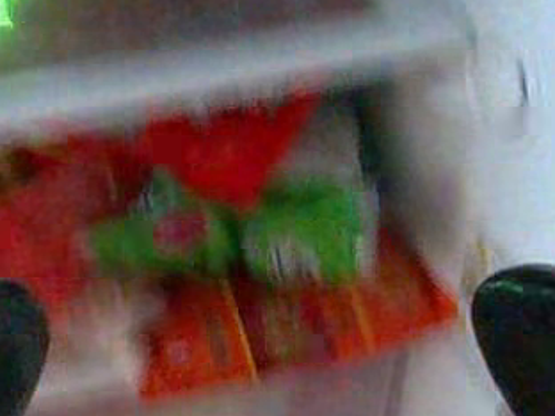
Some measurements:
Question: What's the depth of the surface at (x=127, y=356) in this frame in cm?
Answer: 45.1 centimeters.

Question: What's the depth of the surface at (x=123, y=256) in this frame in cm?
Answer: 44.0 centimeters.

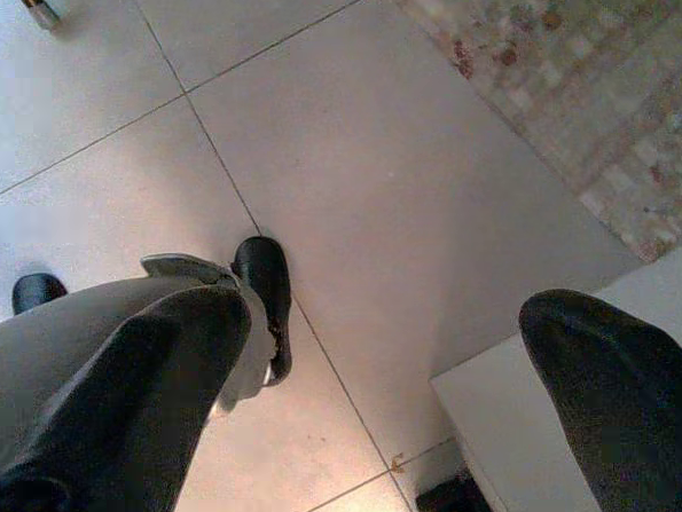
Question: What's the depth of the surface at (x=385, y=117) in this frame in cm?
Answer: 61.4 centimeters.

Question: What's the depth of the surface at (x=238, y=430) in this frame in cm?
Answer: 64.0 centimeters.

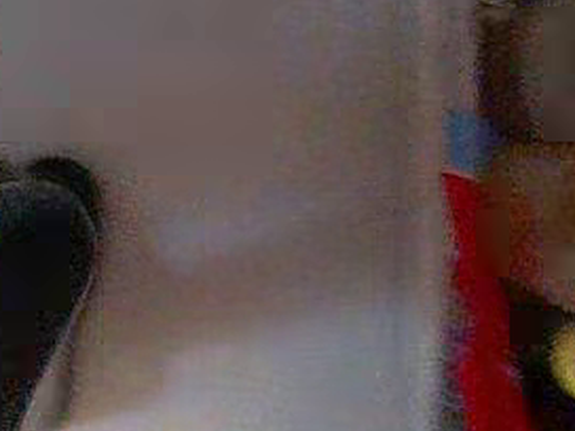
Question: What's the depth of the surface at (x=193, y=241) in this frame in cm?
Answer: 64.1 centimeters.

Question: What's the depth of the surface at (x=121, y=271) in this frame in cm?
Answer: 63.8 centimeters.

